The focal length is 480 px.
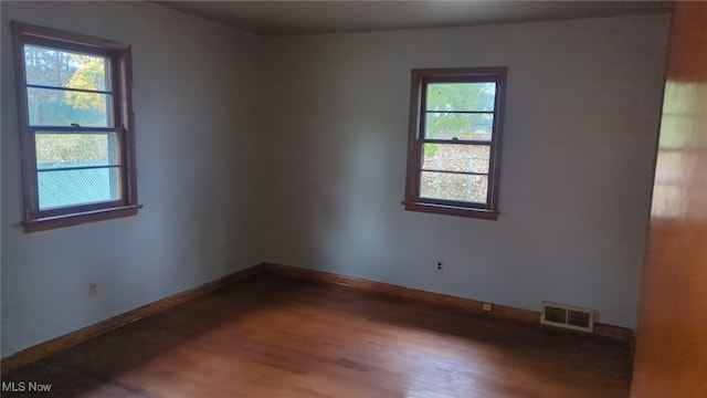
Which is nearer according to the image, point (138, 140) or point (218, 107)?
point (138, 140)

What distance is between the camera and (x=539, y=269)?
155 inches

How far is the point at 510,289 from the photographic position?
13.3 ft

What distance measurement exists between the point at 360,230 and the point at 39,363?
8.84 feet

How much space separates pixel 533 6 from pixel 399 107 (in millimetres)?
1414

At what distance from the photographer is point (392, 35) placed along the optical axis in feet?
13.9

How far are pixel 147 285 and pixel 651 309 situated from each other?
354cm

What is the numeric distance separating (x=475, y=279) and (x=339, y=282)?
52.9 inches

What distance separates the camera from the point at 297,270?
5000 mm

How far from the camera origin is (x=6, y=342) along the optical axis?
9.46 feet

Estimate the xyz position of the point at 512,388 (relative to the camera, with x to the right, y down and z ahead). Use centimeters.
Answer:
(96, 115, 292)

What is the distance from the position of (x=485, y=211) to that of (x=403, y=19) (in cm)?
170

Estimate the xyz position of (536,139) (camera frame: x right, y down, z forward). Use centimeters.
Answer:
(146, -47, 383)

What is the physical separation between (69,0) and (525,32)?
3221 mm

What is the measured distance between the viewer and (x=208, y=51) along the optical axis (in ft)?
13.7

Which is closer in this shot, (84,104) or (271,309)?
(84,104)

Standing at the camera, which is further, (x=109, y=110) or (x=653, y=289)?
(x=109, y=110)

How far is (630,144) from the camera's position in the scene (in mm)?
3535

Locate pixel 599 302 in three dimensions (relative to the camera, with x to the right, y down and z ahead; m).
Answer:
(1.92, 0.81, 3.76)

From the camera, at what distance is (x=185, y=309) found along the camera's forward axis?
13.2ft

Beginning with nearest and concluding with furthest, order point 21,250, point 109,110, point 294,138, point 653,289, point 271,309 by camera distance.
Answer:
point 653,289 < point 21,250 < point 109,110 < point 271,309 < point 294,138

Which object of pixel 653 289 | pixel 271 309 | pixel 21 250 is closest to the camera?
pixel 653 289

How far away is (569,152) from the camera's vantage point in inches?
147
